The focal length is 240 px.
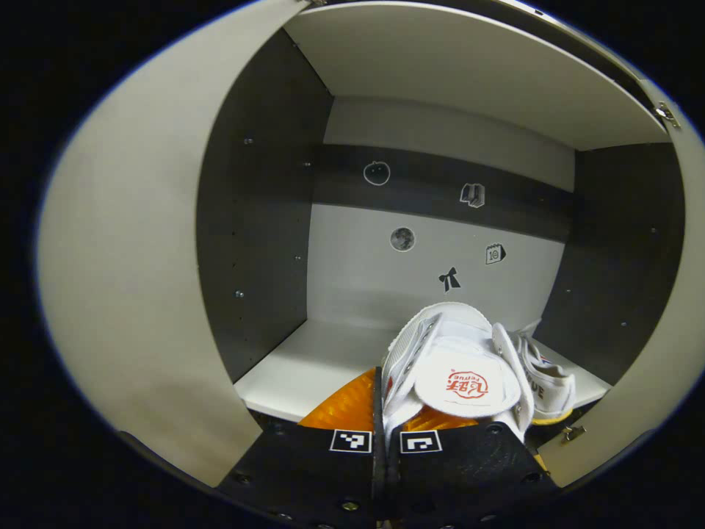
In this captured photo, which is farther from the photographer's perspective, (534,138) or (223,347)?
(534,138)

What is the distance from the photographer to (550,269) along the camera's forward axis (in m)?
0.331

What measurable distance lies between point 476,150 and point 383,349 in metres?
0.390

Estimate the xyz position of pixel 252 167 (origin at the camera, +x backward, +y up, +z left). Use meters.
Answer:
(-0.181, 0.096, 0.093)

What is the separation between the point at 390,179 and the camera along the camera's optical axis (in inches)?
13.34

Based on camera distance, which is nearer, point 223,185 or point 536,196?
point 223,185

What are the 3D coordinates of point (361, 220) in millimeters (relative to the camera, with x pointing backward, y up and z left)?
(-368, 80, -13)

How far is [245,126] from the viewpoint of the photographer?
0.477ft

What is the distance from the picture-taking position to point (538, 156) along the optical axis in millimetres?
271

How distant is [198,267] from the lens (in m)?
0.140

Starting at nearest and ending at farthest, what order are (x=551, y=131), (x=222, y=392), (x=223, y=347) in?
(x=222, y=392), (x=223, y=347), (x=551, y=131)

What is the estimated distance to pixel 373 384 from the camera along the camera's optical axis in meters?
0.113

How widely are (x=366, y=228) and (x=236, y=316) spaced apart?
0.812 ft

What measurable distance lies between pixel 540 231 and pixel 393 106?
356 millimetres

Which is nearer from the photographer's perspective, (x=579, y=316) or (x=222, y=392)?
(x=222, y=392)

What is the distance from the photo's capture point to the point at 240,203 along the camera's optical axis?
18.0 cm

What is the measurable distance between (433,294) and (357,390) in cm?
31.4

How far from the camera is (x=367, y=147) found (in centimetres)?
32.7

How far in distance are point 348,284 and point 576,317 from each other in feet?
1.349

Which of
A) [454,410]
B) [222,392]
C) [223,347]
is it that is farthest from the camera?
[223,347]

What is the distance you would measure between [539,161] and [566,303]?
299mm

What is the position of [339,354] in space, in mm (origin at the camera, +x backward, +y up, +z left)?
(-309, -142, 22)

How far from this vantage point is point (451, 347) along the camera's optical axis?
11.6 cm
